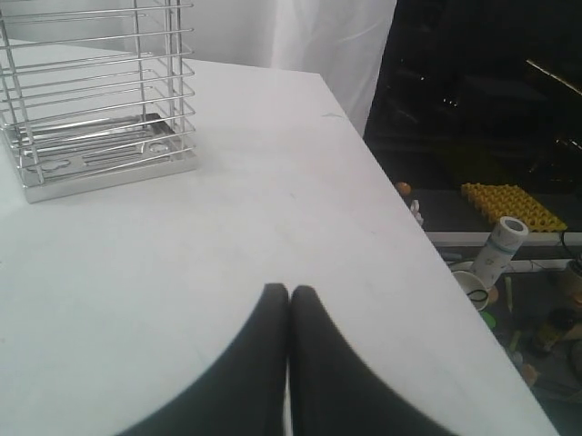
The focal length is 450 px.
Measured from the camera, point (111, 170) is 0.415 m away.
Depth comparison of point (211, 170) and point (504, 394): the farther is point (211, 170).
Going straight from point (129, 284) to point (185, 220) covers 0.080 m.
